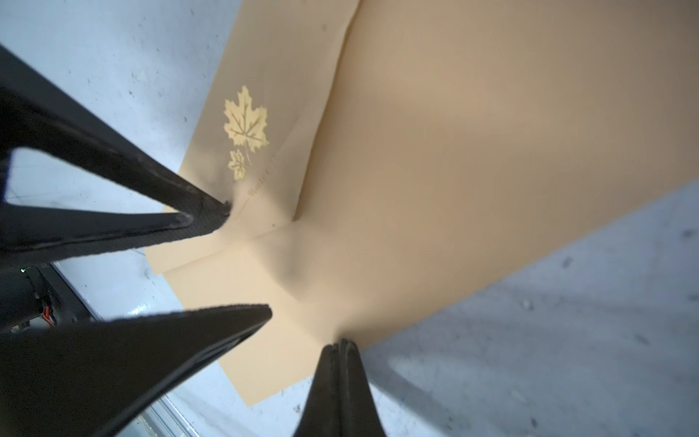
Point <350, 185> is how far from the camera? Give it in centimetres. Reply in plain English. Roughly 8.0 cm.
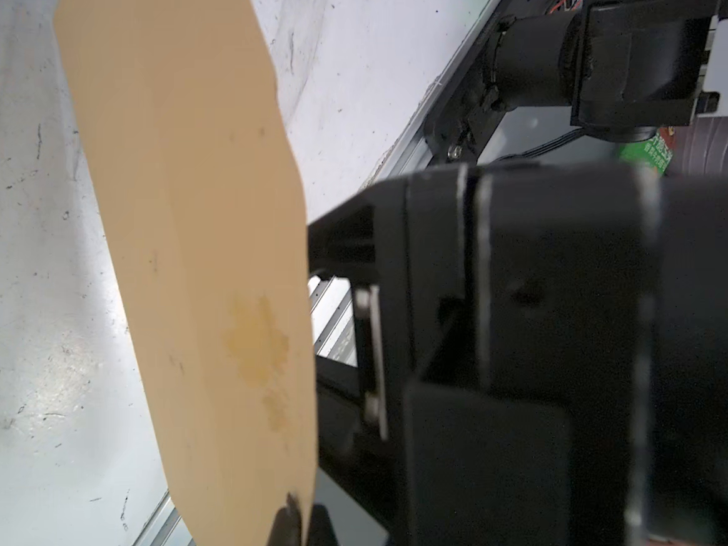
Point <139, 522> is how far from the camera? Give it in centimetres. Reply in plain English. Roughly 24.9 cm.
